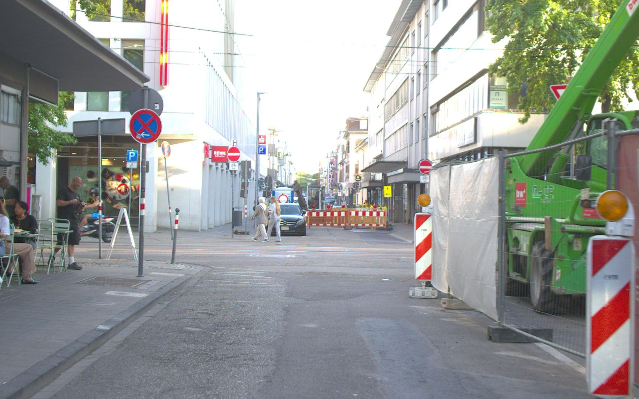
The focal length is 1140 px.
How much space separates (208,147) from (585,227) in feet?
108

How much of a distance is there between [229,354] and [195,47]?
34253mm

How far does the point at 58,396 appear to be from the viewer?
8.92 m

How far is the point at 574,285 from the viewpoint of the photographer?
1465 cm

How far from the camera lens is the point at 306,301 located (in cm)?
1661

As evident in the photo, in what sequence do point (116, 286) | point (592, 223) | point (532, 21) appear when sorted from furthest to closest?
1. point (532, 21)
2. point (116, 286)
3. point (592, 223)

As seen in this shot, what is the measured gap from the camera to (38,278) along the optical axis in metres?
16.6

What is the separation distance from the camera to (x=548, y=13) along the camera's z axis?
37103 mm

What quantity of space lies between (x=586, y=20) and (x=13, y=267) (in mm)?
26562

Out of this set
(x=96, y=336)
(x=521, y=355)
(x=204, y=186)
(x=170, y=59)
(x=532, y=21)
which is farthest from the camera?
(x=204, y=186)

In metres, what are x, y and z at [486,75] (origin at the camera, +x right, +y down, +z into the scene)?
(7.03, -4.97, 47.47)

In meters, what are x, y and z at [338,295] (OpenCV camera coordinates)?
(0.32, 1.53, 17.50)

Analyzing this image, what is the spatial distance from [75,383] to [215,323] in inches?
169

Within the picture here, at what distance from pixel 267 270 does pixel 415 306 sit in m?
8.00

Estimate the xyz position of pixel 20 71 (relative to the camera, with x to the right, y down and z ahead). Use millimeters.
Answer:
(-4756, -1977, 18240)

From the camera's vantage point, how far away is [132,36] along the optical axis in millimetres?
44258

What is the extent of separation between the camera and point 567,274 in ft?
48.2

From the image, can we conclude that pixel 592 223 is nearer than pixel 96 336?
No

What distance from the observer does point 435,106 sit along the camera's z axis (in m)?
66.7

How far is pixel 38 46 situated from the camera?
16223 millimetres

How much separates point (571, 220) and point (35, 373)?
10.1 meters

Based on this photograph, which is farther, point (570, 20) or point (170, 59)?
point (170, 59)

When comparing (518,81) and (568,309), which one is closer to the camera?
(568,309)
